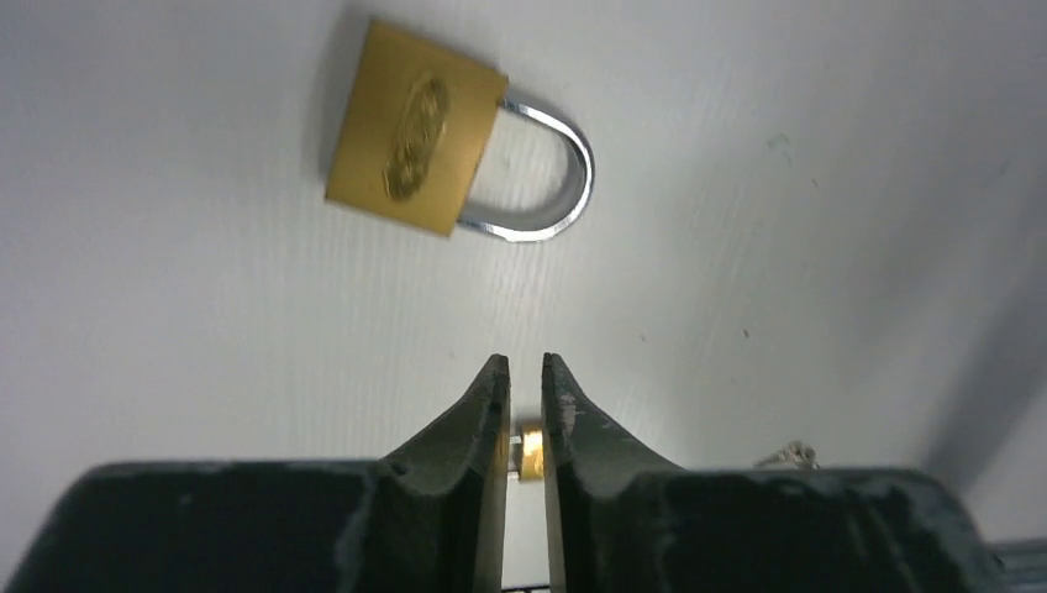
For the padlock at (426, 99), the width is 2.5 inches.
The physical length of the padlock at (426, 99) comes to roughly 4.0 inches.
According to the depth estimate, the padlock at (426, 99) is 7.3 inches from the camera.
